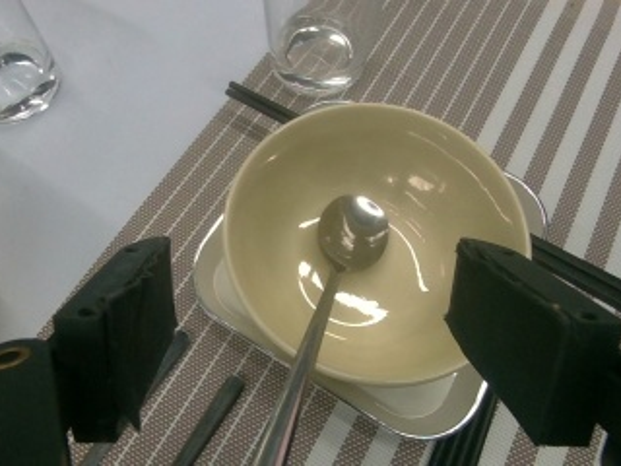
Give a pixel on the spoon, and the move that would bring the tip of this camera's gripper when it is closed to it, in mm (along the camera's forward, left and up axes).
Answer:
(352, 233), offset (104, -22, 6)

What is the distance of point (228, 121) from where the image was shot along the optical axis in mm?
269

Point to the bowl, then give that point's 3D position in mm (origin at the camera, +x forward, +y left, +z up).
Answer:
[427, 185], at (213, -57, 23)

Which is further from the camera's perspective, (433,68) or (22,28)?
(433,68)

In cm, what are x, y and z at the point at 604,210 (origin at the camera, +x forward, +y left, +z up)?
(25.9, -17.0, 1.3)

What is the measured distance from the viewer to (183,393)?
20.6cm

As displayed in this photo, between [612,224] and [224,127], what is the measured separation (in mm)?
236

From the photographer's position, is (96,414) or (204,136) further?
(204,136)

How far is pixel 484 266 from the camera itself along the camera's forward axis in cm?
8.8

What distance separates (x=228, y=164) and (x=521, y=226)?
162mm

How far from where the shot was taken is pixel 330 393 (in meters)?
0.20

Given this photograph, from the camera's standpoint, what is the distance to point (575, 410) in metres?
0.07

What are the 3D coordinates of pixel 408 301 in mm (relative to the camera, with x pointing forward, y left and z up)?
(218, -49, -35)

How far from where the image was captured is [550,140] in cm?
27.6

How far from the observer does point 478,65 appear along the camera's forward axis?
29.7cm

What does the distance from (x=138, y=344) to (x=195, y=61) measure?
0.26 metres

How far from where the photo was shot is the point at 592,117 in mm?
285

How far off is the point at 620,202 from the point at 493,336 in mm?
231

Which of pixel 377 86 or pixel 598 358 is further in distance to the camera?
pixel 377 86
